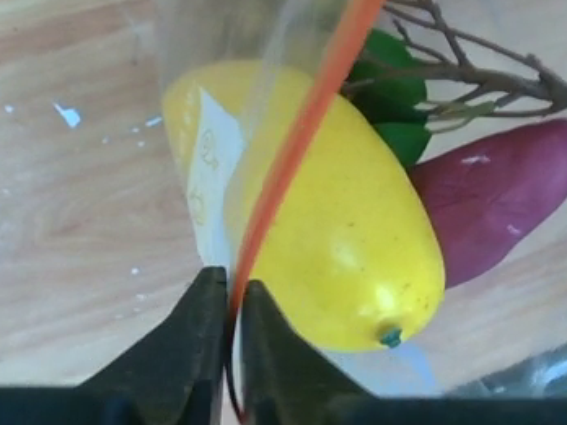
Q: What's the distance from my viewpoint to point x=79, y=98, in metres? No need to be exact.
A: ~0.30 metres
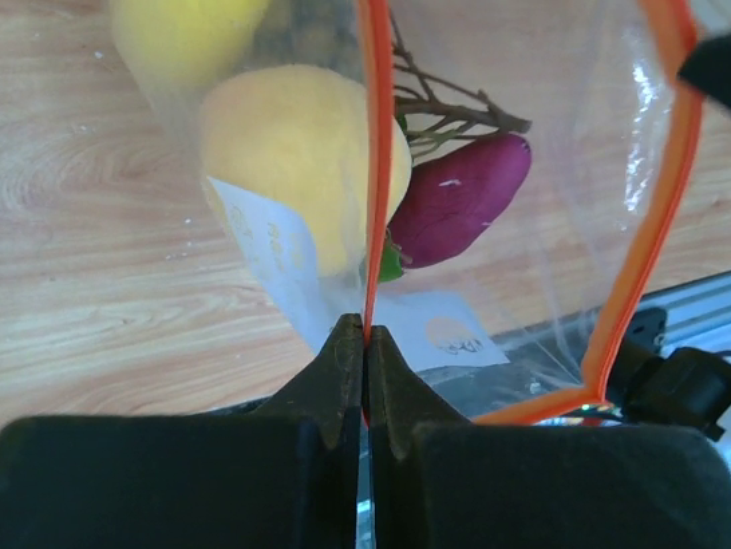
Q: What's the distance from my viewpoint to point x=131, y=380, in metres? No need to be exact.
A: ~0.34 metres
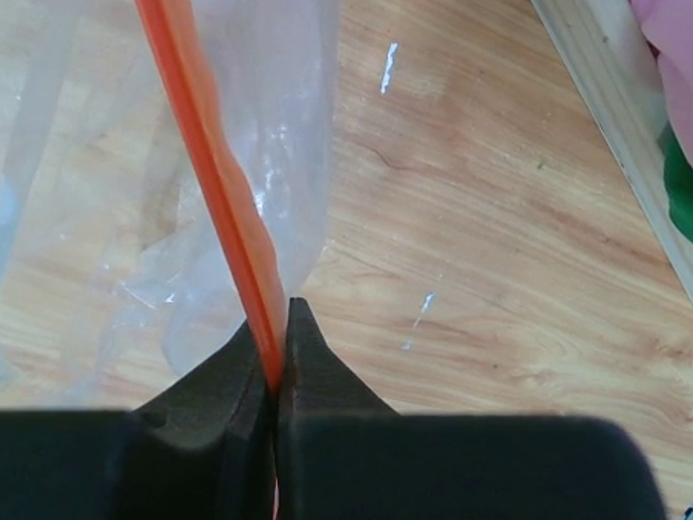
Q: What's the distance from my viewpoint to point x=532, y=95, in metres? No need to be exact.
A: ~0.33 metres
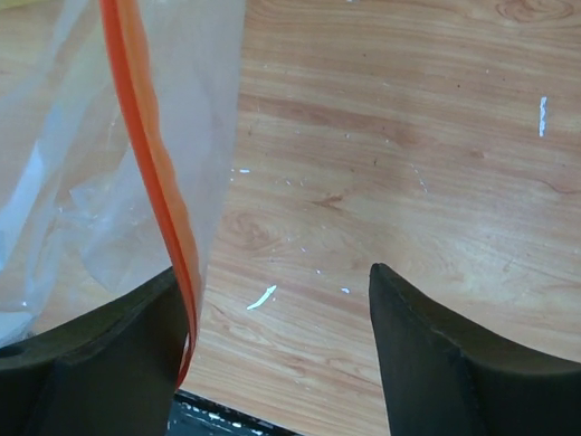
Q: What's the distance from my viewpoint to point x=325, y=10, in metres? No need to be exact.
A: ~0.32 metres
